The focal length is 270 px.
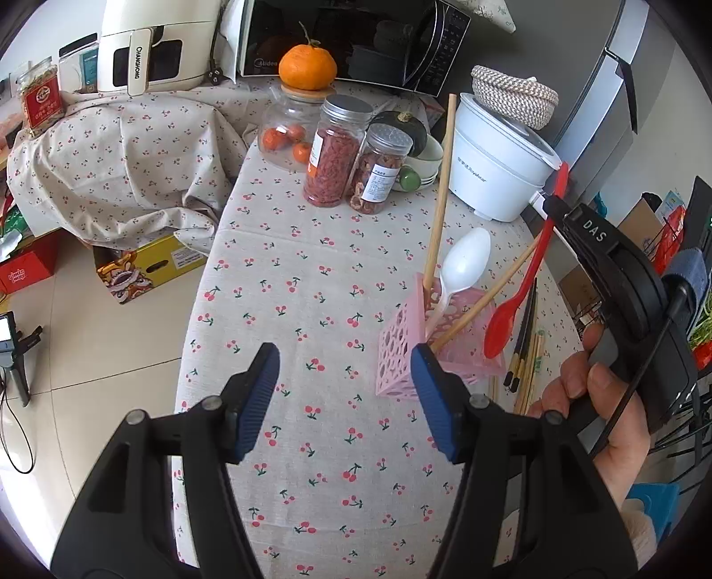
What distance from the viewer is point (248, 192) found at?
0.347 meters

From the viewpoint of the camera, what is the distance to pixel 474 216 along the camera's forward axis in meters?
0.461

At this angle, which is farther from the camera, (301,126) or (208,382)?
(301,126)

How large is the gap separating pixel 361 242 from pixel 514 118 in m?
0.355

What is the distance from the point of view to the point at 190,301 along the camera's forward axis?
1.839ft

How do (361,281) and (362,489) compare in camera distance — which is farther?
(361,281)

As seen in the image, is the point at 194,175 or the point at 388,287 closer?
the point at 388,287

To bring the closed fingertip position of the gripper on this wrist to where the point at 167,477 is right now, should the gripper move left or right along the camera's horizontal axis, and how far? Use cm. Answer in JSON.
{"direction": "left", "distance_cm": 5.5}

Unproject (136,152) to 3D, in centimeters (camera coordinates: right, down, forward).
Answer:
(-35.2, -21.7, 32.8)

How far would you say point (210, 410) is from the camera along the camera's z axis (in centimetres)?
7.1

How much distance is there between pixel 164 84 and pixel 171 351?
1.726 ft

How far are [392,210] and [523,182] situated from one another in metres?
0.243

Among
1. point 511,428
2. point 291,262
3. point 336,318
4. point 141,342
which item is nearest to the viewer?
point 511,428

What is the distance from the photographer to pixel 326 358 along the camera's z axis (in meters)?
0.251

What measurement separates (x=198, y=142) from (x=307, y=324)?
38.2 cm

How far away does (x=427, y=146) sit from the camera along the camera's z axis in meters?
0.426

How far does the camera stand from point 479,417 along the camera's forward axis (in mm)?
70

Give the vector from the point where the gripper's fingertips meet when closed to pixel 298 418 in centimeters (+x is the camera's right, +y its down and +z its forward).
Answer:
(-3.8, 8.3, 8.1)

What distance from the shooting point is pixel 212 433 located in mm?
63

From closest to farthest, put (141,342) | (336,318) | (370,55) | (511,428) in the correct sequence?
(511,428), (336,318), (370,55), (141,342)

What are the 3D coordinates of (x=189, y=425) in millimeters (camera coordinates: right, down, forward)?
(-46, 43, 63)

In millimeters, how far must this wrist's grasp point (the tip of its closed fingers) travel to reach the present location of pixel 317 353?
128

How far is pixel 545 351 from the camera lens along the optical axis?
1.055ft

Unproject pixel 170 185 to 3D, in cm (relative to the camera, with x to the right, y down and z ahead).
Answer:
(-33.7, -18.4, 43.3)

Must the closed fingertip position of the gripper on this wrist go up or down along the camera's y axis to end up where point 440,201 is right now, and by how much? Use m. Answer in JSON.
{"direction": "up", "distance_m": 0.085}

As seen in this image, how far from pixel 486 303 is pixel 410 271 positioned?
0.468 ft

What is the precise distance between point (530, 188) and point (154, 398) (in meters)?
0.826
